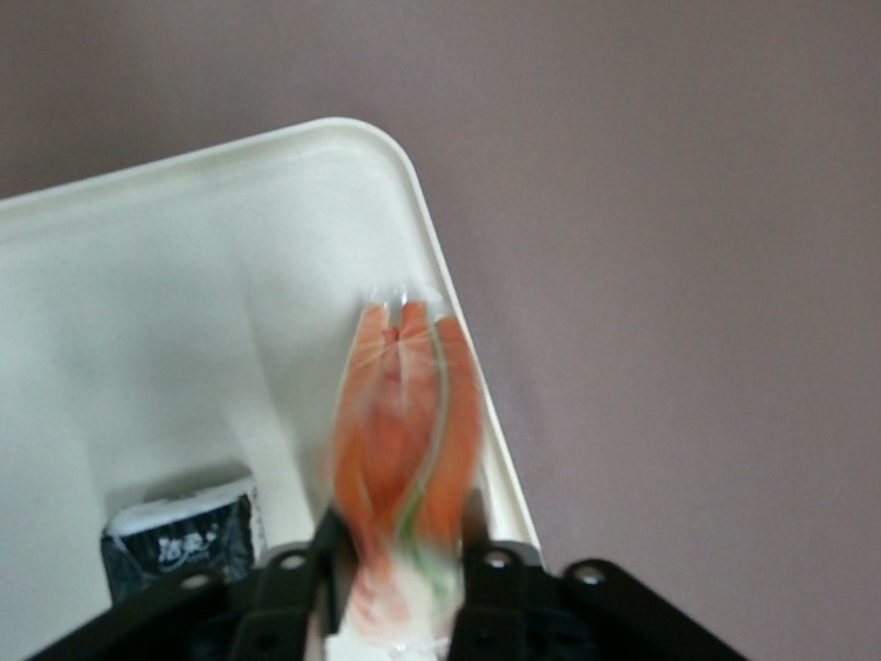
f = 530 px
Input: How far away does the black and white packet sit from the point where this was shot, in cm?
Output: 20.6 centimetres
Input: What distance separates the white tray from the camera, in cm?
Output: 23.0 centimetres
